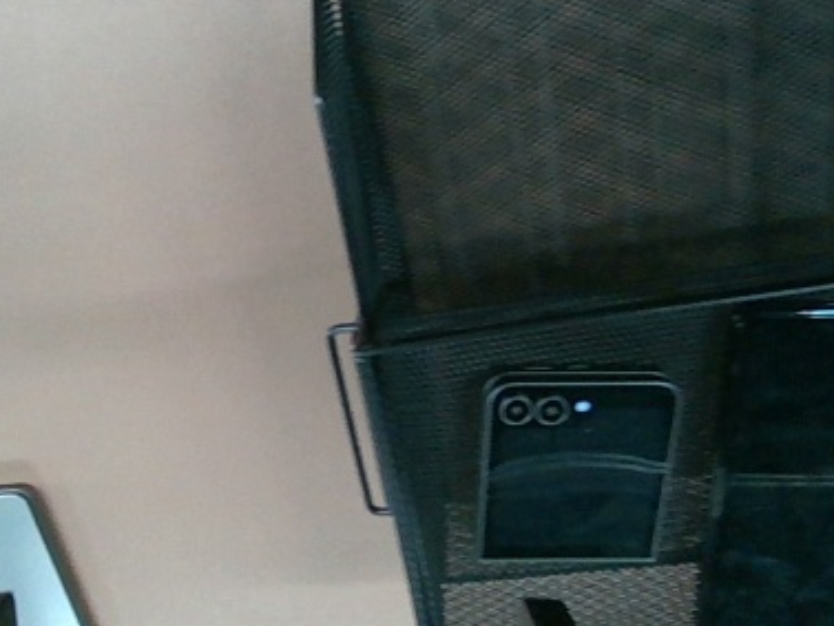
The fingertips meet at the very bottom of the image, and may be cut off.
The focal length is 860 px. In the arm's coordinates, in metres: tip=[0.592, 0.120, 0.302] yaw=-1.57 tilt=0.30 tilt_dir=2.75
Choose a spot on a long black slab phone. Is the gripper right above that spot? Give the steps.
Long black slab phone: pixel (815, 472)
Spot straight below the gripper: (355, 285)
Gap right in the image ≈ 0.178 m
Gap up in the image ≈ -0.066 m
Image right, in the arm's axes = (cos(yaw), sin(yaw)) = (cos(-1.57), sin(-1.57)) = (0.001, -1.000)
Image up, in the arm's axes = (-sin(yaw), cos(yaw)) = (1.000, 0.001)
Move = gap right · image right + gap up · image up = 0.178 · (0.001, -1.000) + (-0.066) · (1.000, 0.001) = (-0.066, -0.178) m
New position = tip + move = (0.592, 0.120) + (-0.066, -0.178) = (0.526, -0.058) m
Distance to move = √((-0.066)² + (-0.178)²) = 0.190 m
Lined up (within 0.02 m)? 0.190 ≥ 0.02, so no
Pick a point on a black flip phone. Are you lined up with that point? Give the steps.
Black flip phone: pixel (578, 467)
Spot straight below the gripper: (355, 285)
Gap right in the image ≈ 0.088 m
Gap up in the image ≈ -0.067 m
Image right, in the arm's axes = (cos(yaw), sin(yaw)) = (cos(-1.57), sin(-1.57)) = (0.001, -1.000)
Image up, in the arm's axes = (-sin(yaw), cos(yaw)) = (1.000, 0.001)
Move = gap right · image right + gap up · image up = 0.088 · (0.001, -1.000) + (-0.067) · (1.000, 0.001) = (-0.067, -0.088) m
New position = tip + move = (0.592, 0.120) + (-0.067, -0.088) = (0.525, 0.032) m
Distance to move = √((-0.067)² + (-0.088)²) = 0.111 m
Lined up (within 0.02 m)? 0.111 ≥ 0.02, so no
